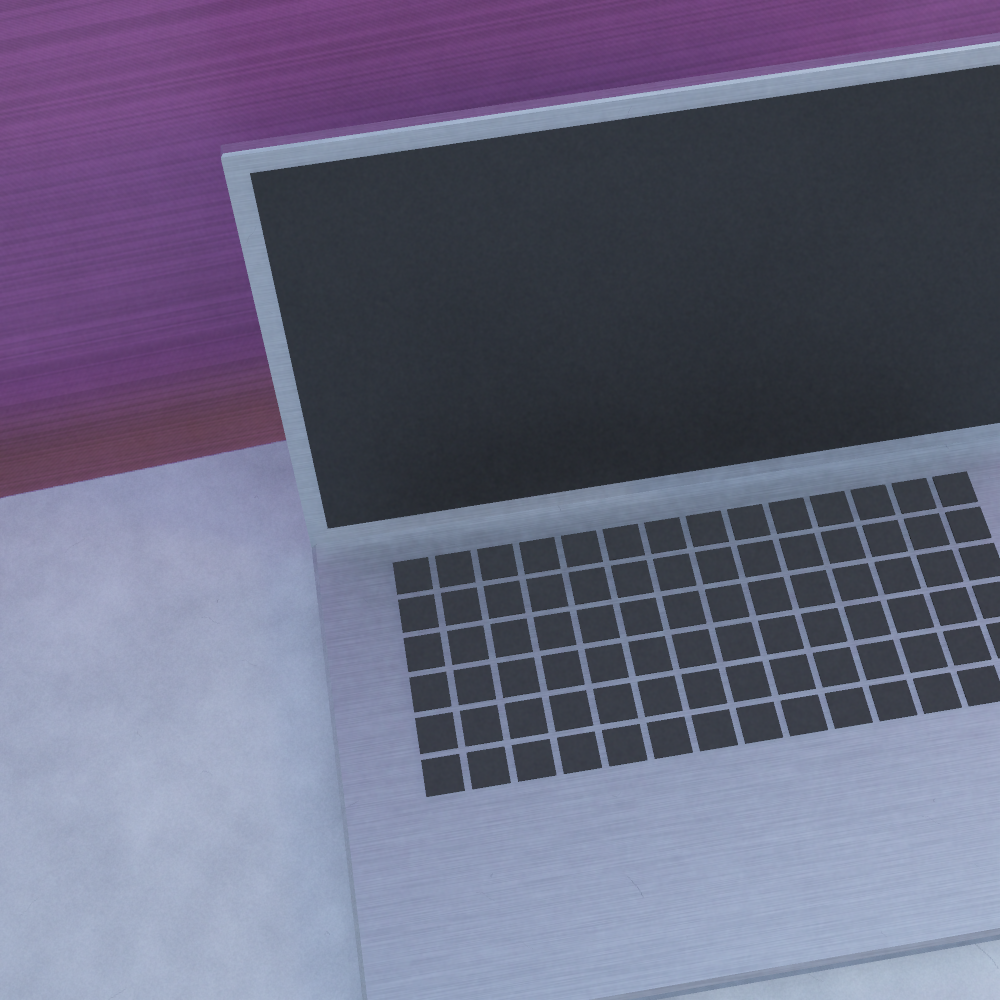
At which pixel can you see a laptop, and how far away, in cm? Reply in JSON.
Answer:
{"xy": [652, 519], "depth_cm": 70.4}

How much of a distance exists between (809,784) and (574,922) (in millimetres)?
111

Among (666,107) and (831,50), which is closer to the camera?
(666,107)

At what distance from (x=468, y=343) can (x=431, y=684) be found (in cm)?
14.6

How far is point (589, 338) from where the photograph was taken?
643mm

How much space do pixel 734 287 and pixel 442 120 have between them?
145 mm

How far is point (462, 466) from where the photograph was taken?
2.240 ft

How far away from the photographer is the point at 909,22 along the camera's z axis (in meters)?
0.658

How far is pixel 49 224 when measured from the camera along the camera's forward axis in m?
0.648

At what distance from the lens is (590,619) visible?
2.222ft

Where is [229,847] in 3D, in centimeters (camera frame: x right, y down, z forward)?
(-11.1, 14.3, 64.3)

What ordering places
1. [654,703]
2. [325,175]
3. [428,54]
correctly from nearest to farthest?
[325,175] → [428,54] → [654,703]

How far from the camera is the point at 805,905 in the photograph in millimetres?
610

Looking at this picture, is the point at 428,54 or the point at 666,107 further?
the point at 428,54

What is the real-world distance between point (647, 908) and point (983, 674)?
175mm

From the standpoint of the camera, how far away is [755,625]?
2.211 feet

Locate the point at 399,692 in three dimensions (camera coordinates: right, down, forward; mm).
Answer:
(-43, 82, 664)

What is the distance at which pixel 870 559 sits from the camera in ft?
2.259
